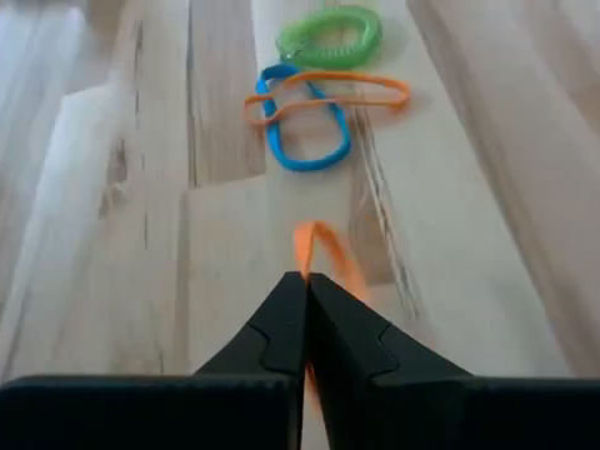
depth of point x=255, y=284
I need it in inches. 6.3 in
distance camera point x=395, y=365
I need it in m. 0.062 m
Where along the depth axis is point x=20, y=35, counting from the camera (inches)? 12.2 in
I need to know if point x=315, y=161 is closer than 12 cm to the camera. no
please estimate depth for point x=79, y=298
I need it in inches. 6.8 in
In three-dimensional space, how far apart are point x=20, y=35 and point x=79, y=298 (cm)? 26.6 cm
